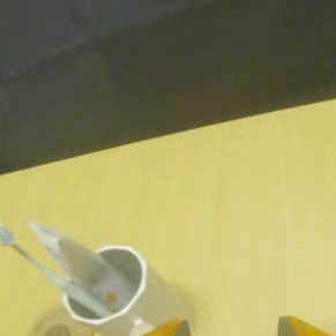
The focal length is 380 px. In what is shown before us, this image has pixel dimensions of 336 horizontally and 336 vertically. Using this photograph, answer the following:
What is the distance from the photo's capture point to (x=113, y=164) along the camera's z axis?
0.561 metres

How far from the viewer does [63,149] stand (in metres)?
0.748

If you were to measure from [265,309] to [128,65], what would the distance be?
0.458m

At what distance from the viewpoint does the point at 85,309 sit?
26.2 centimetres

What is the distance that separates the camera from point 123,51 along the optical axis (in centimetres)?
56.7

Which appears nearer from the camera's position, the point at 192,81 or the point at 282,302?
the point at 282,302

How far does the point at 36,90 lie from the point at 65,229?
1.094ft

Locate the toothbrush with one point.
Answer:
[31, 258]

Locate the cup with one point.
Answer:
(117,297)

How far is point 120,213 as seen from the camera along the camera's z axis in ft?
1.515

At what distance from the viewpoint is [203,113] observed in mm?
606

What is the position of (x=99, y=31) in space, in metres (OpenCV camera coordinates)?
(-0.111, -0.241, 0.555)

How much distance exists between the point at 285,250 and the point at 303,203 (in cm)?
6.5

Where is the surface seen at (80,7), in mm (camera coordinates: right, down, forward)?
(-143, -282, 534)

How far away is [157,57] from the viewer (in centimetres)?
56.0

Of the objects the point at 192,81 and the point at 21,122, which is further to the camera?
the point at 21,122

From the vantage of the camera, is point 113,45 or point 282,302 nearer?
point 282,302

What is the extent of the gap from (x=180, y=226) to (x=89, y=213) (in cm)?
14.3

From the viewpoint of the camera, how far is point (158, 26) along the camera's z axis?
0.523 metres
